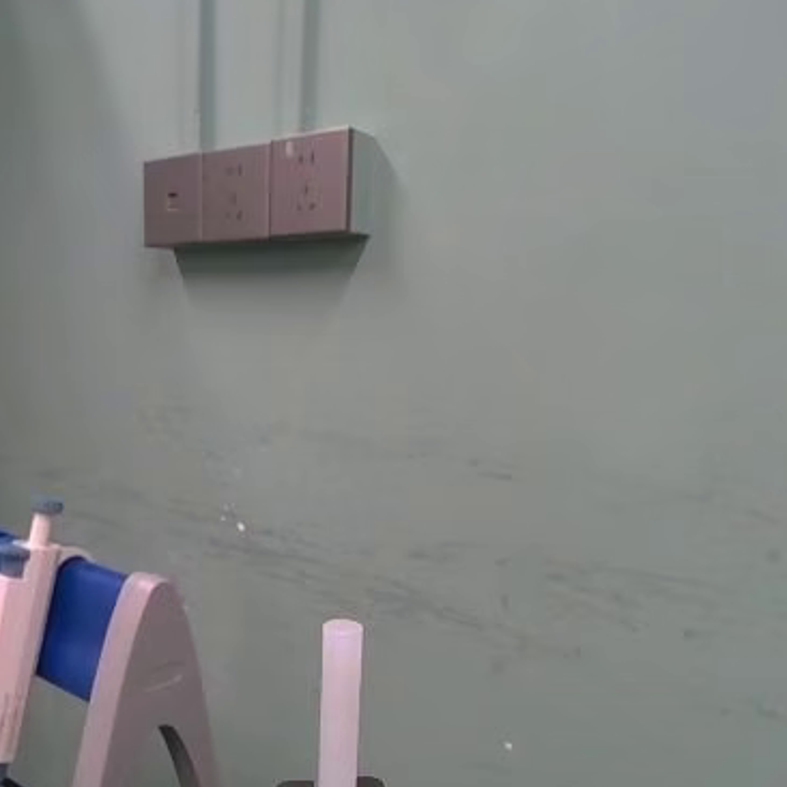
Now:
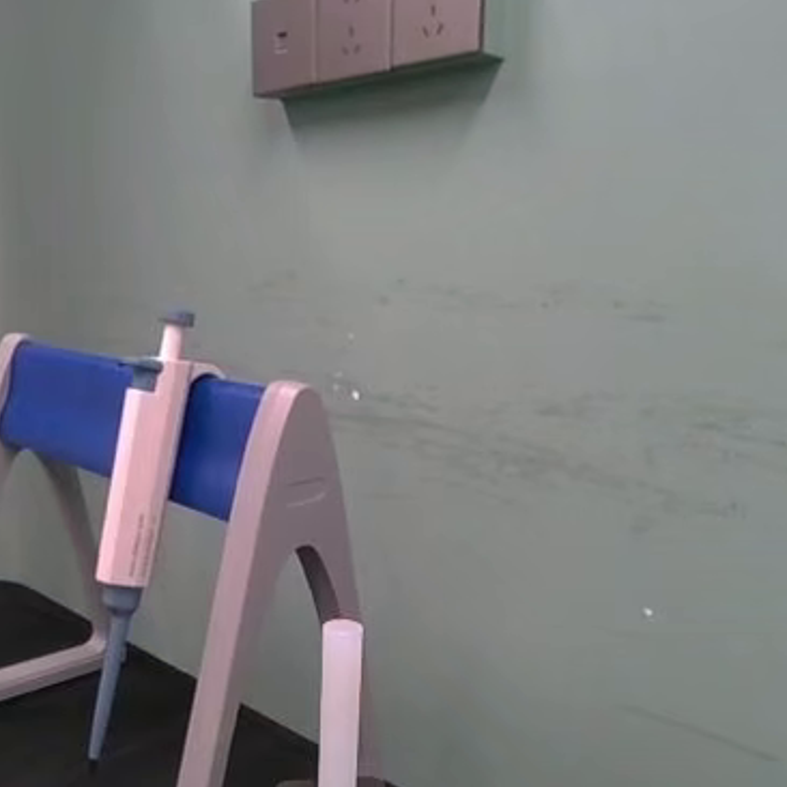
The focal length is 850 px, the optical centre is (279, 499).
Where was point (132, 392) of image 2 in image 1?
[0, 578]
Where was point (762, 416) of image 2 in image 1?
[598, 571]
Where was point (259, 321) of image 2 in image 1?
[150, 451]
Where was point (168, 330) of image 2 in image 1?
[37, 518]
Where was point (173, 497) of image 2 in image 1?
[39, 674]
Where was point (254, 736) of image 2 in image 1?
out of view
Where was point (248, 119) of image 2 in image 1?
[140, 265]
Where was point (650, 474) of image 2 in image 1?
[505, 618]
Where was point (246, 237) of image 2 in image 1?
[138, 371]
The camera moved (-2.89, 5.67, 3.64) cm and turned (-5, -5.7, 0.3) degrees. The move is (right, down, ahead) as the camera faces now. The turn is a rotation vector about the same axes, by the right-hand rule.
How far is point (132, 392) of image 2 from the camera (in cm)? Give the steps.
Same point in image 1: (0, 578)
Lens distortion: small
Without the rotation = (0, 578) rotated by (5, 5.7, -0.3) degrees = (92, 504)
Parallax in y = 504 - 392 = 112 px
Pixels from centre = 504 - 499 = 5 px
Depth = (focal length × move down - pixels from centre × move ahead) / parallax = (850 × 5.67 - 5 × 3.64) / 112 = (4819.5 - 18.2) / 112 = 4801.3 / 112 = 42.9 cm
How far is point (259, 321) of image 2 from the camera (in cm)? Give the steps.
Same point in image 1: (150, 451)
Lens distortion: small
Without the rotation = (150, 451) rotated by (5, 5.7, -0.3) degrees = (234, 377)
Parallax in y = 377 - 321 = 56 px
Pixels from centre = 377 - 499 = -122 px
Depth = (focal length × move down - pixels from centre × move ahead) / parallax = (850 × 5.67 - (-122) × 3.64) / 56 = (4819.5 - (-444.08)) / 56 = 5263.58 / 56 = 94.0 cm
